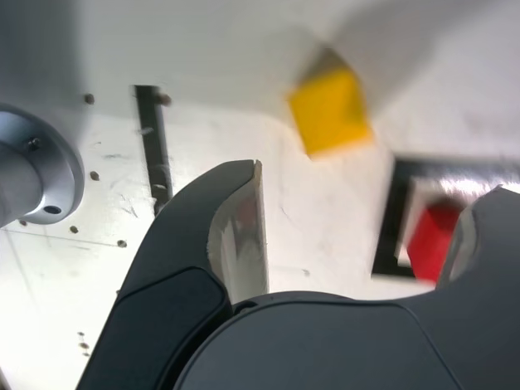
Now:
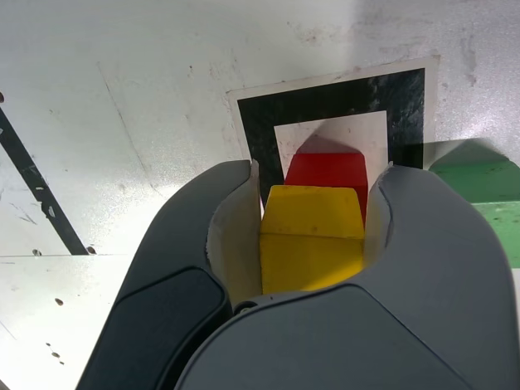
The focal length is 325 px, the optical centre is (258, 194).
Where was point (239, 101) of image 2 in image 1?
[396, 159]
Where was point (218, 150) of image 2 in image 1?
[360, 192]
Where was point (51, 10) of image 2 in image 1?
[263, 49]
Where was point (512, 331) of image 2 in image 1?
on the gripper
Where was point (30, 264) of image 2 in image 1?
[106, 253]
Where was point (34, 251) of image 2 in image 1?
[120, 241]
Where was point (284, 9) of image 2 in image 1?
[465, 104]
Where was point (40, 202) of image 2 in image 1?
[154, 199]
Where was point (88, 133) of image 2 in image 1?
[242, 151]
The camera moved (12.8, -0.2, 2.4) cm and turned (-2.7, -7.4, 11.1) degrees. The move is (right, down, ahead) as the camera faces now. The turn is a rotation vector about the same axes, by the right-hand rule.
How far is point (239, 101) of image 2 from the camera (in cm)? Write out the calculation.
Match in image 1: (396, 159)
Lens distortion: small
Without the rotation = (396, 159) rotated by (2.7, 7.4, -11.1) degrees = (438, 108)
Disparity in x = 438 - 239 = 199 px
Pixels from centre = 438 - 258 = 180 px
Depth = (focal length · move right - pixels from centre · move ahead) / disparity = (325 · 12.8 - 180 · 2.4) / 199 = (4160 - 432) / 199 = 3728 / 199 = 18.7 cm
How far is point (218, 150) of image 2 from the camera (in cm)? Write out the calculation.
Match in image 1: (360, 192)
Lens distortion: small
Without the rotation = (360, 192) rotated by (2.7, 7.4, -11.1) degrees = (404, 151)
Disparity in x = 404 - 218 = 186 px
Pixels from centre = 404 - 258 = 146 px
Depth = (focal length · move right - pixels from centre · move ahead) / disparity = (325 · 12.8 - 146 · 2.4) / 186 = (4160 - 350.4) / 186 = 3809.6 / 186 = 20.5 cm
